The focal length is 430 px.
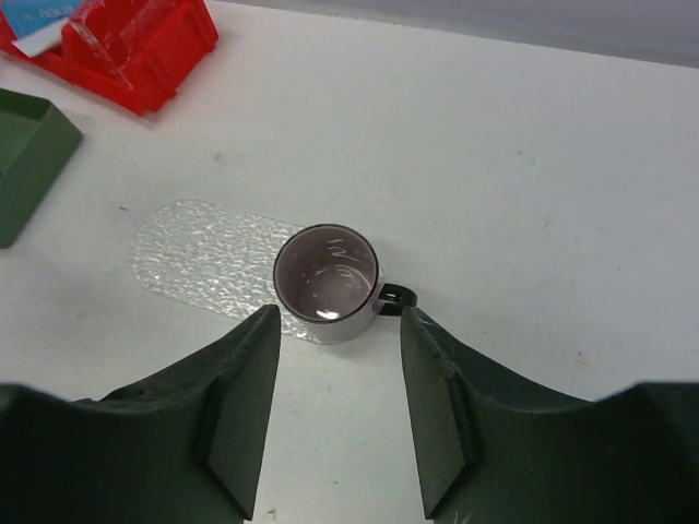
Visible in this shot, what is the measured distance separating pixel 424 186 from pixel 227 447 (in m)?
0.429

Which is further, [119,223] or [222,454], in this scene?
[119,223]

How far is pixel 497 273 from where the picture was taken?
434mm

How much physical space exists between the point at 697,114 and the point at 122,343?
26.76 inches

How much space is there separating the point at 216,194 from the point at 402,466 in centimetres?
35.2

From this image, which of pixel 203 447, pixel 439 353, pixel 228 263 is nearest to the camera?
pixel 203 447

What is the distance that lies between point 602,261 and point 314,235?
0.290 metres

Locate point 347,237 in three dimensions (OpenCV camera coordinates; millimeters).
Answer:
(1, -20, 373)

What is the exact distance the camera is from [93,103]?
1.903ft

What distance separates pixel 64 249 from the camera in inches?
19.58

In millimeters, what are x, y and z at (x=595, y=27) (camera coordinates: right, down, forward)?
(314, -295, 538)

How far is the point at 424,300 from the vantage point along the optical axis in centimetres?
43.1

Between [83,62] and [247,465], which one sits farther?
[83,62]

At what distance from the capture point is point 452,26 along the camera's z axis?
57.6 cm

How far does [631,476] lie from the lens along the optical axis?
3.6 centimetres

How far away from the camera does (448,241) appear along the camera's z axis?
0.452 meters

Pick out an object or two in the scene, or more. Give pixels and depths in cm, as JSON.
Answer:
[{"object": "purple-grey mug", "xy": [326, 281], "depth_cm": 43.5}]

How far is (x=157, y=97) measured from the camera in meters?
0.550
